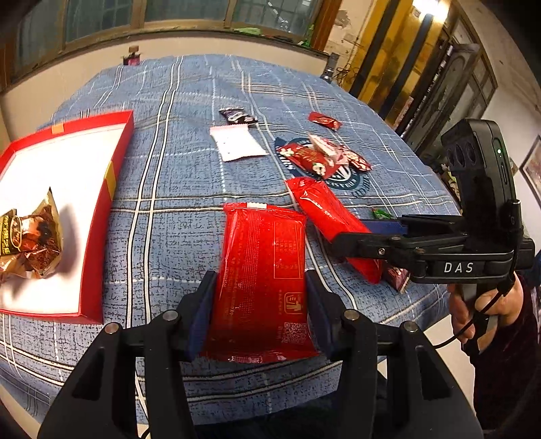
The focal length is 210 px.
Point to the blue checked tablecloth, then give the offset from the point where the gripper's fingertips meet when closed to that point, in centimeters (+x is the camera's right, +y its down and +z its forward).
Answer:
(176, 169), offset (-9.3, -9.3, 8.1)

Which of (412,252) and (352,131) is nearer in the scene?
(412,252)

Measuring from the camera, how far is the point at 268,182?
22.8cm

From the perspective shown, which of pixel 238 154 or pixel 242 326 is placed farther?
pixel 238 154

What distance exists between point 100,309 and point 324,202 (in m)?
0.190

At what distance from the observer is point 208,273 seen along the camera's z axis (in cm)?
11.0

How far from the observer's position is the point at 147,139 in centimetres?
23.4

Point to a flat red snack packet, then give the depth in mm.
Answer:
[264,270], 115 mm

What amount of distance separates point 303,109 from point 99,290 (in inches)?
18.08

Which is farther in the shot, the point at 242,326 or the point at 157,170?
the point at 157,170

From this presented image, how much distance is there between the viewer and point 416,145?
1.670 metres

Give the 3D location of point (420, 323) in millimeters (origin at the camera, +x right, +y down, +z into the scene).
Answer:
(167, 106, 149)

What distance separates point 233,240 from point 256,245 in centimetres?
1.5

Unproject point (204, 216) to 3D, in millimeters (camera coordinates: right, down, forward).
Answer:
(-50, -4, 182)

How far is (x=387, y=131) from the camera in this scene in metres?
0.481

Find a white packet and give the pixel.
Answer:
(237,141)

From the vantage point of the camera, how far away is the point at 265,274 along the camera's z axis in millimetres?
113

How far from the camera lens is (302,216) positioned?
149 mm

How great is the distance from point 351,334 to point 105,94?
20.90 inches

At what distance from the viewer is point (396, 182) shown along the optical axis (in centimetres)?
31.8

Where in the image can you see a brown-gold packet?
[30,239]
